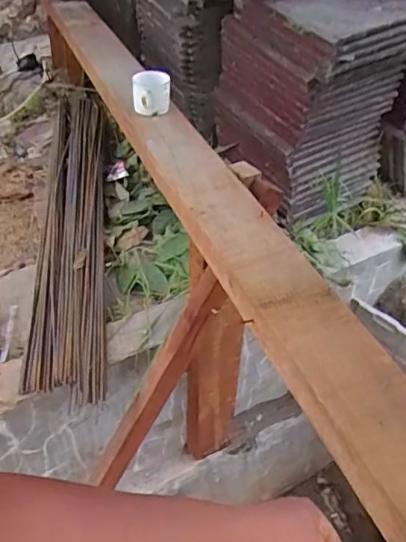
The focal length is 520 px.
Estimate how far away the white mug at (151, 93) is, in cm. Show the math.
Edges: (151, 70), (151, 116)
Actual size ~ 10.3 cm
Size in pixels = 116 - 70 = 46 px
Depth = focal length * actual size / size in pixels = 520 * 10.3 / 46 = 116.4 cm
